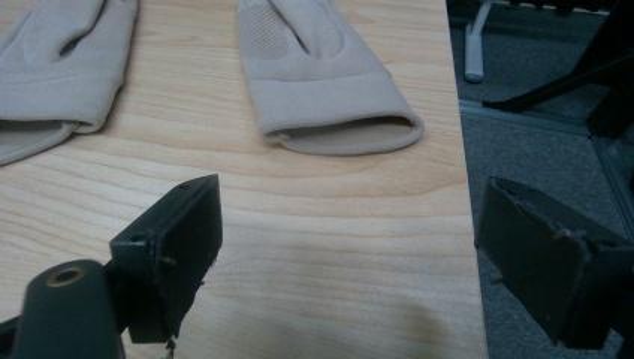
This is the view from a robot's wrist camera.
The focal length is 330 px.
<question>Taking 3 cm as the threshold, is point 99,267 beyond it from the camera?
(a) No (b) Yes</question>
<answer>b</answer>
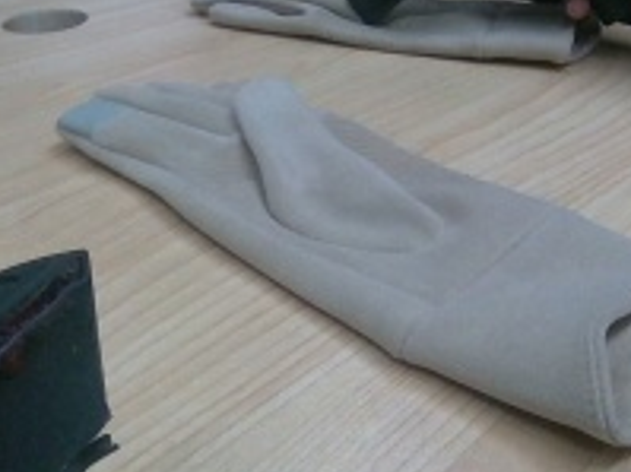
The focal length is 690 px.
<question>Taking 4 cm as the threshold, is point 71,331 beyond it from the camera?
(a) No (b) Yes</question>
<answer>b</answer>
